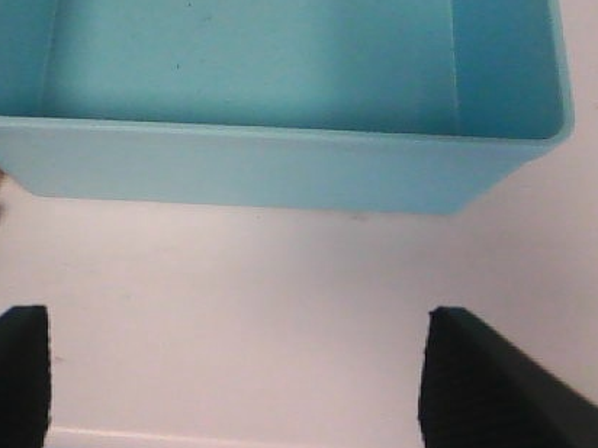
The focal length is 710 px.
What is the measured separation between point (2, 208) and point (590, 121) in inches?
12.07

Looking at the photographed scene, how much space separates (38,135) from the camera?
0.264m

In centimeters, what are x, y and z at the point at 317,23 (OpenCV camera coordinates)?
(1.0, -11.1, 39.4)

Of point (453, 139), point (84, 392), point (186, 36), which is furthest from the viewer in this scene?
point (186, 36)

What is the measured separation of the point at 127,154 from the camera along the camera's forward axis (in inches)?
11.23

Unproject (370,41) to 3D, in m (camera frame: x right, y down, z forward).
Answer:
(0.039, -0.101, 0.394)

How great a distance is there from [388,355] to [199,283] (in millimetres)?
95

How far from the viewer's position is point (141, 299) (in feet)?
1.119

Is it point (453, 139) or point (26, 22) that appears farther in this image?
point (26, 22)

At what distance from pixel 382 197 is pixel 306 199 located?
3.6 centimetres

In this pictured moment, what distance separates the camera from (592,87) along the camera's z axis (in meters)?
0.398

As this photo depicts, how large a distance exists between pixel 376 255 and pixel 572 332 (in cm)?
9.6

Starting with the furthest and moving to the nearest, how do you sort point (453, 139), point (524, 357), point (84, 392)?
1. point (84, 392)
2. point (453, 139)
3. point (524, 357)

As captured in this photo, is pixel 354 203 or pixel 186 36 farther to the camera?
pixel 186 36

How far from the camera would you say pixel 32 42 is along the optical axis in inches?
13.78

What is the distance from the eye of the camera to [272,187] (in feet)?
1.073

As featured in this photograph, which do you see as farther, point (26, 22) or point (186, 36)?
point (186, 36)

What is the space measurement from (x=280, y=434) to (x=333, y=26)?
0.709 feet

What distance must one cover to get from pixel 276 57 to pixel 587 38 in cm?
17.2

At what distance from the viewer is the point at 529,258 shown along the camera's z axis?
36.3 centimetres

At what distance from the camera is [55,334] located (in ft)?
1.090

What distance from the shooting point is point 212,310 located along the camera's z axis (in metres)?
0.343

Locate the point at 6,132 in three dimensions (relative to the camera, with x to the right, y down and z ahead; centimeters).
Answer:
(-11.0, -3.4, 26.1)
